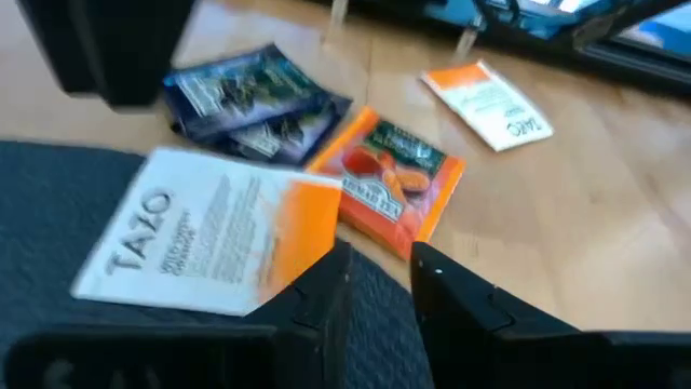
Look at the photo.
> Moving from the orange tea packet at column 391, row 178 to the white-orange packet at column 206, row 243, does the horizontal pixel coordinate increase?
no
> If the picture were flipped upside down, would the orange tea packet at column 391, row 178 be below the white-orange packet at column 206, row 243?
yes
